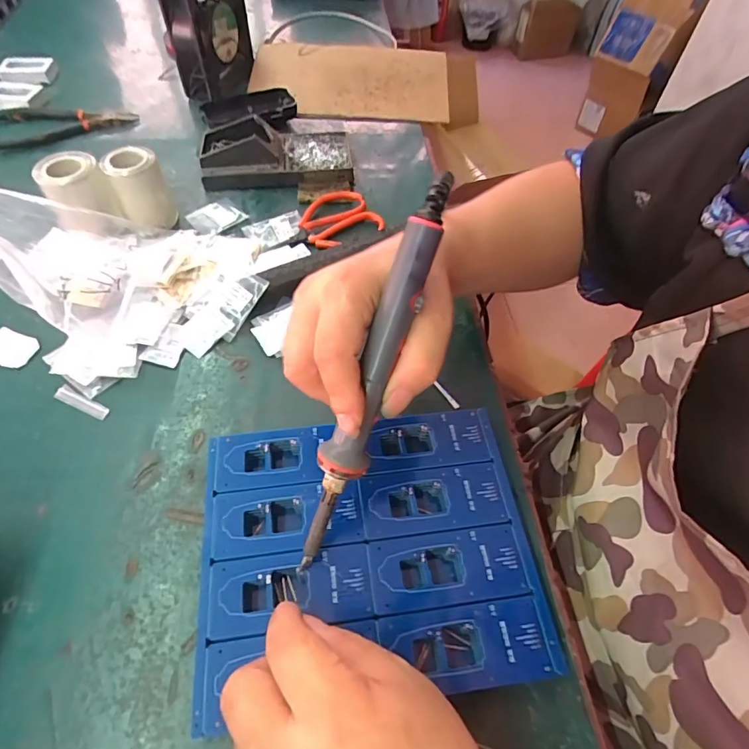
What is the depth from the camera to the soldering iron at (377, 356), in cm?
24.4
